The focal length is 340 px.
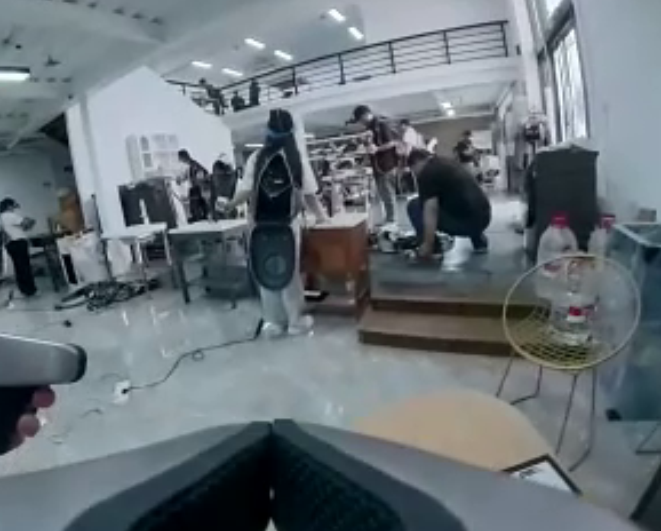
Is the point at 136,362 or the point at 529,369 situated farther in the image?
the point at 136,362

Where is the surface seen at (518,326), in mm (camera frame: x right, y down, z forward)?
(1210, 391, 2140)

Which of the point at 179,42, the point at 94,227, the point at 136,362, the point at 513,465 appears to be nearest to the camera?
the point at 513,465

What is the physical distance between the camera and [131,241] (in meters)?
3.43

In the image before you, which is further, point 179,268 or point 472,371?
point 179,268

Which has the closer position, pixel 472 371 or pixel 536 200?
pixel 472 371

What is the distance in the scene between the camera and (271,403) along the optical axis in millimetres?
1794

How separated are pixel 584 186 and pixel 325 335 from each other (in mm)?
2218

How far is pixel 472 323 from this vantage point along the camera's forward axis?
2.25 metres

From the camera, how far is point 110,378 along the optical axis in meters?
2.01

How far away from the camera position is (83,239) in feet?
12.05

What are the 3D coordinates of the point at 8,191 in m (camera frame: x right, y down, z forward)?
(-5.255, -1.199, 4.124)

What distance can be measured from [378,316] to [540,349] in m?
1.07

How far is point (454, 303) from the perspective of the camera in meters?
2.37

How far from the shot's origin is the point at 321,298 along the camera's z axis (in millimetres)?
2882

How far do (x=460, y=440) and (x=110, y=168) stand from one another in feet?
15.69

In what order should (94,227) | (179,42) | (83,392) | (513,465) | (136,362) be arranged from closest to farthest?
(513,465)
(83,392)
(136,362)
(179,42)
(94,227)

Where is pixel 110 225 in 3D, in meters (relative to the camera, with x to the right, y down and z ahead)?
(-2.802, -0.503, 3.854)

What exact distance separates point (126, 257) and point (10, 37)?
2890 millimetres

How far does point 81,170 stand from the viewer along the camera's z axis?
12.894 ft

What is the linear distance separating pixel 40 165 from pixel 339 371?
5910 millimetres

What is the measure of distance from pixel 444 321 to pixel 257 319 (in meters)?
1.49

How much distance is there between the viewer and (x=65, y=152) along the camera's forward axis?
4.61m
